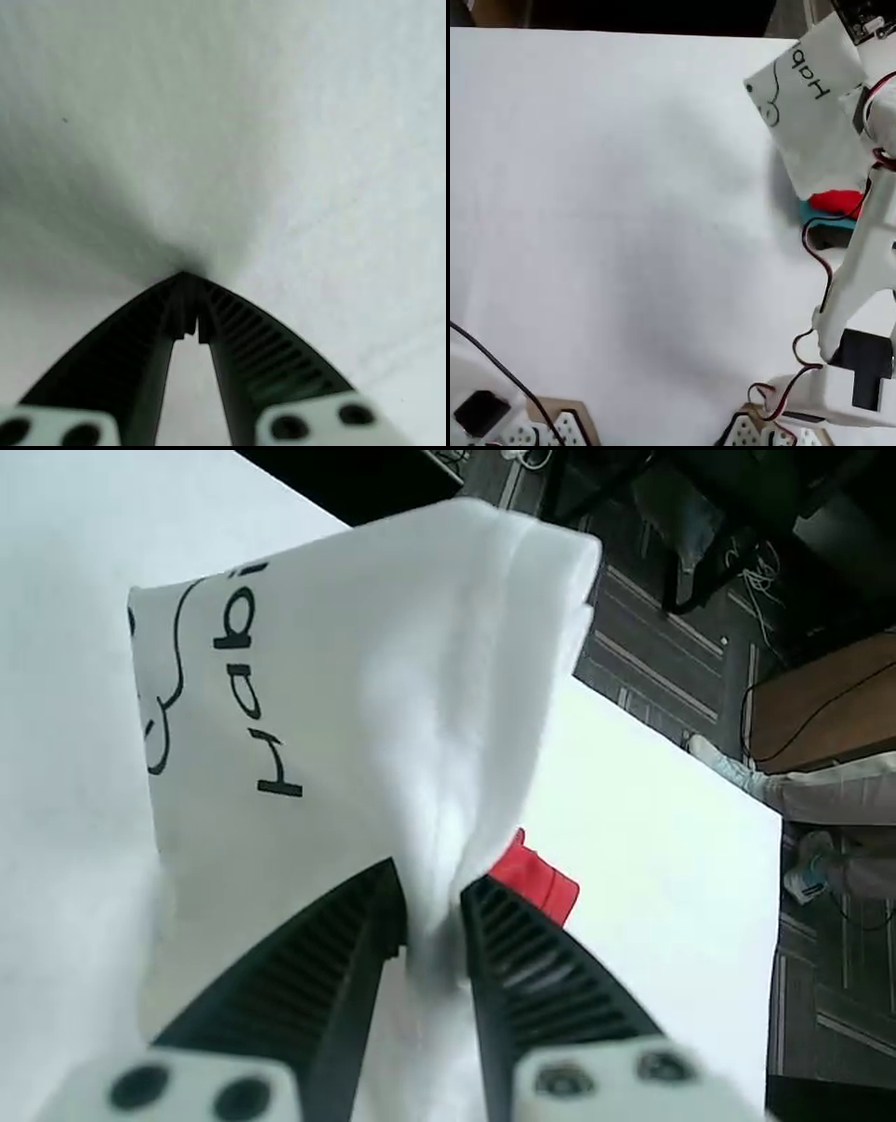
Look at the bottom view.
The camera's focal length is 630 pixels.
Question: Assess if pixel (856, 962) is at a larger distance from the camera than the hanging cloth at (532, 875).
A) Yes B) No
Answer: A) Yes

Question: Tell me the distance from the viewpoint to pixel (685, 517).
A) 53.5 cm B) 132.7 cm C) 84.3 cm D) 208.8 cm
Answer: D) 208.8 cm

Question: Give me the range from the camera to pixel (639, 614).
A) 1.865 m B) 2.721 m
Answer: A) 1.865 m

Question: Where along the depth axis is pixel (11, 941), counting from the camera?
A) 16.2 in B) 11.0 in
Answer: B) 11.0 in

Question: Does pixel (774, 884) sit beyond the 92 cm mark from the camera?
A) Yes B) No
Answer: B) No

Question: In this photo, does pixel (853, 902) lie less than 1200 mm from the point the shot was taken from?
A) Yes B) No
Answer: B) No

